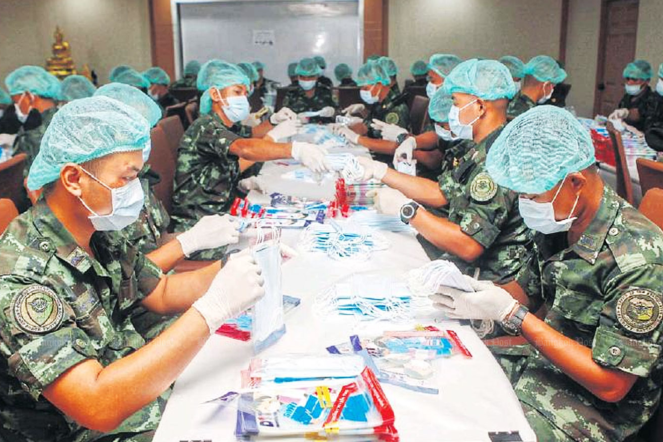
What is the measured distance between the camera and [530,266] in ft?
5.41

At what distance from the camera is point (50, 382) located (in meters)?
1.03

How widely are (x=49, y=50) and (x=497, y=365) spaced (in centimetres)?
943

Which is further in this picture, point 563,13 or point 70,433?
point 563,13

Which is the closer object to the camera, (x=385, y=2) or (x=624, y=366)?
(x=624, y=366)

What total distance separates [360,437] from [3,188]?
76.7 inches

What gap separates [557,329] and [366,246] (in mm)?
668

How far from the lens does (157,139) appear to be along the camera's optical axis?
2.94 metres

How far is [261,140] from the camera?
289 cm

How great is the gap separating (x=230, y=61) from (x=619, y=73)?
5332 mm

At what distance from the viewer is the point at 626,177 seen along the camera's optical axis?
2797 millimetres

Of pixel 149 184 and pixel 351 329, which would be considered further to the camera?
pixel 149 184

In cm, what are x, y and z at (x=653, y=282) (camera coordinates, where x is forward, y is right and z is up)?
(120, 64, -12)

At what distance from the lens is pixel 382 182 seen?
258 centimetres

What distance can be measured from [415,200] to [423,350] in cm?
129

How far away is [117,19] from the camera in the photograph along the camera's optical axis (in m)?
8.74

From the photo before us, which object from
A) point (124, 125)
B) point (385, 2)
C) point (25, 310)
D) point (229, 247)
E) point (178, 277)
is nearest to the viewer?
point (25, 310)

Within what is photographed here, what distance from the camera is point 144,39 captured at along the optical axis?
880cm

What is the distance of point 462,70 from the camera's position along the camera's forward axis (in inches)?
87.3

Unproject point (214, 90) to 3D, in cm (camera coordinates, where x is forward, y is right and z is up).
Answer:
(297, -59, 66)

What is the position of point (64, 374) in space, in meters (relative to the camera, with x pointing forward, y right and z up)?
(1.05, -0.48, -0.27)

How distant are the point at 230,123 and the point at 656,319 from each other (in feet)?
7.66

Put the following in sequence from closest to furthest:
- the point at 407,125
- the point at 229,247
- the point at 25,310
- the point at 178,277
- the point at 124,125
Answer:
1. the point at 25,310
2. the point at 124,125
3. the point at 178,277
4. the point at 229,247
5. the point at 407,125
